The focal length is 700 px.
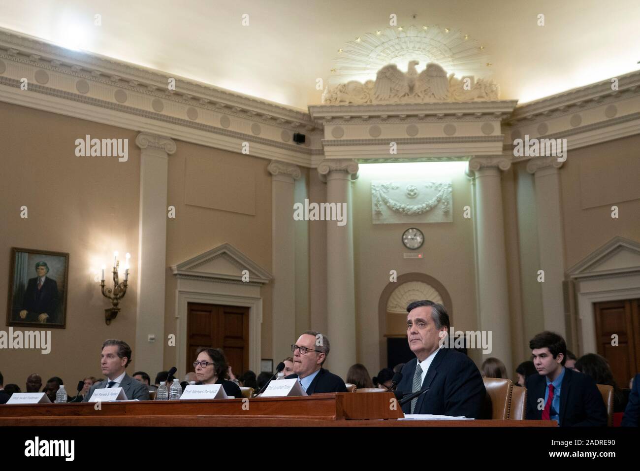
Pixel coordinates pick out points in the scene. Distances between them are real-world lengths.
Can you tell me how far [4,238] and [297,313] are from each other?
17.2ft

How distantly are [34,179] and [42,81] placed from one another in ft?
5.04

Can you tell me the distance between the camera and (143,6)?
11.6 meters

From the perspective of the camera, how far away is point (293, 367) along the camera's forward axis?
5.56 metres

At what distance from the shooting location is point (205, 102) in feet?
40.7

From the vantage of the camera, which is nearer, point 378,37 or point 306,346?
point 306,346

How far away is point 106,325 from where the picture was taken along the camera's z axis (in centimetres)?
1081

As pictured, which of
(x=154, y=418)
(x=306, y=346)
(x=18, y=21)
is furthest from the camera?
(x=18, y=21)

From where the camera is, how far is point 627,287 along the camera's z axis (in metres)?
11.8

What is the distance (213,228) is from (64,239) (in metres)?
2.61

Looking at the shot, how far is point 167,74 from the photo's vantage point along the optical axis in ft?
39.0

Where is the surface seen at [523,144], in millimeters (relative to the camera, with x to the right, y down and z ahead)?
(3855, -1729, 13328)

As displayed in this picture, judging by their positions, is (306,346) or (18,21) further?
(18,21)

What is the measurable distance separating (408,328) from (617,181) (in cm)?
933

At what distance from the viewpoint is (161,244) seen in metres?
11.6

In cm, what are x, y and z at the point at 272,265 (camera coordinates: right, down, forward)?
(-87, 56, 1291)

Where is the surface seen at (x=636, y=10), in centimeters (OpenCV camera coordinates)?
(542, -385, 1206)

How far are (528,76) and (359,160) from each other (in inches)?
143

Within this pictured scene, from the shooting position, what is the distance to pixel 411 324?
4121 millimetres

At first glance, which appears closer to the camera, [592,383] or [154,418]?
[154,418]

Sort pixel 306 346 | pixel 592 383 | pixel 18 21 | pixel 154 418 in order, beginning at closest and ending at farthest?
pixel 154 418 < pixel 592 383 < pixel 306 346 < pixel 18 21

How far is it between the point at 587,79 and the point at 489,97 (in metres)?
1.76

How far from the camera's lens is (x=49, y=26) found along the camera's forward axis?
11.1 meters
